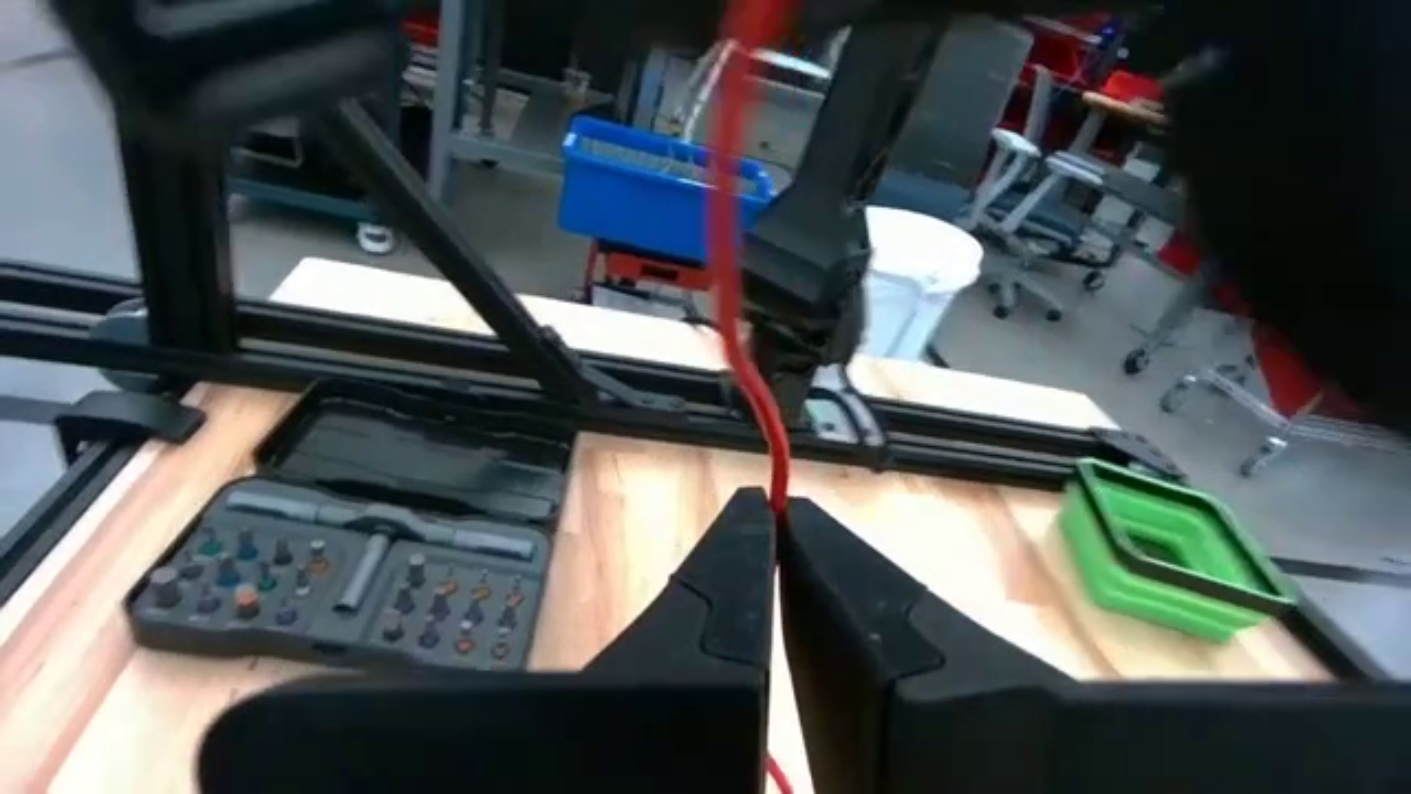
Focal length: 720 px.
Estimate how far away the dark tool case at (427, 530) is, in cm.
32.3
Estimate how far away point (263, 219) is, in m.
2.13
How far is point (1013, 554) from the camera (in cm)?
48.3
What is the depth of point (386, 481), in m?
0.37
